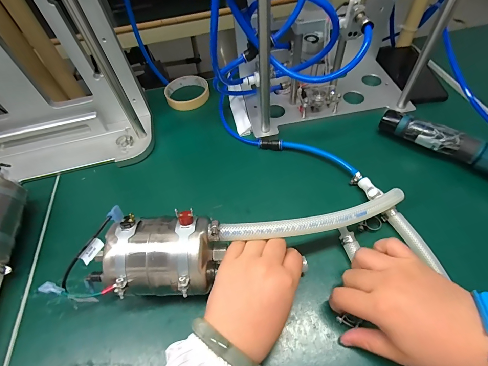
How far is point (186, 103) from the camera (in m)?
0.520
